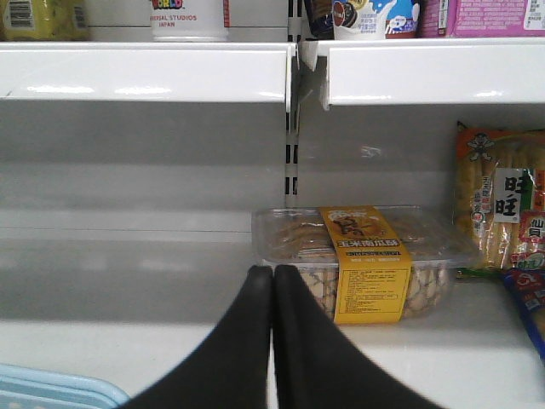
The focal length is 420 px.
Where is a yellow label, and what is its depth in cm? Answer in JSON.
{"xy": [366, 265], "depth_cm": 41.9}
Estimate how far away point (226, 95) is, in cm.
23.3
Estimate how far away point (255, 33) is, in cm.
55.6
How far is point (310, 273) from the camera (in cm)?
43.0
